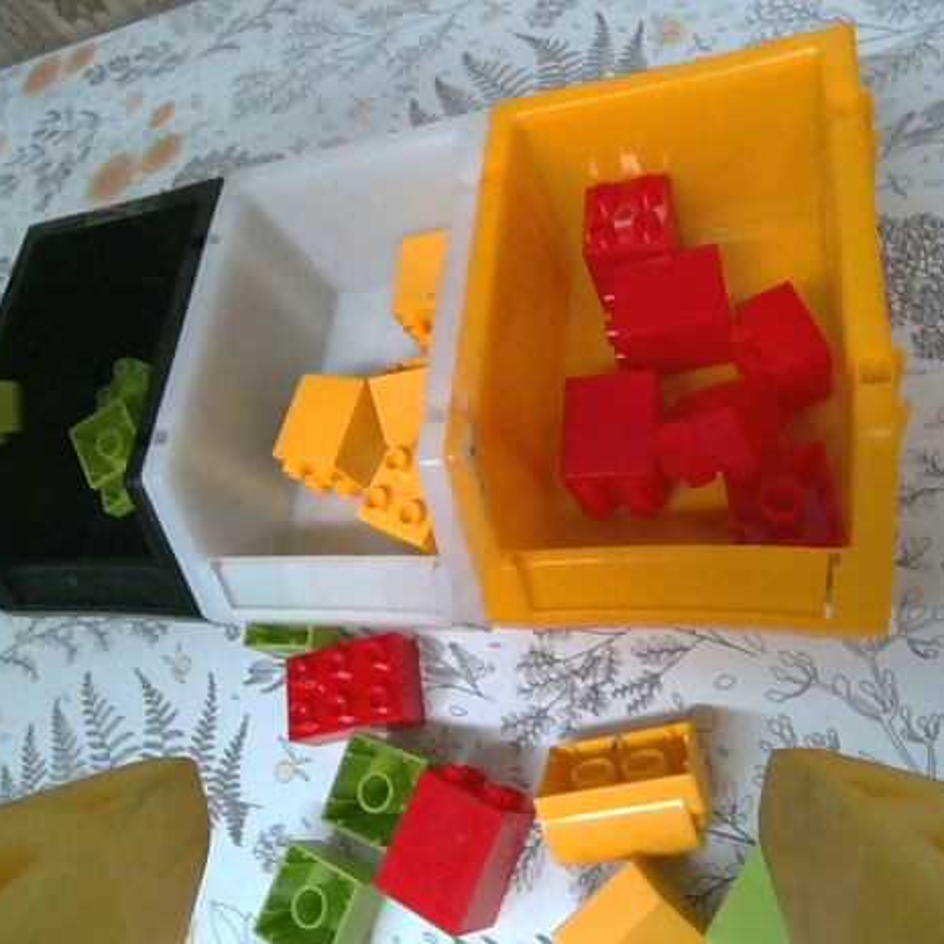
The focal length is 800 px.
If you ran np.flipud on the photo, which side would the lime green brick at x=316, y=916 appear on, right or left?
Left.

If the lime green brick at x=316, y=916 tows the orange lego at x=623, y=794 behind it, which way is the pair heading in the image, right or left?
Left.

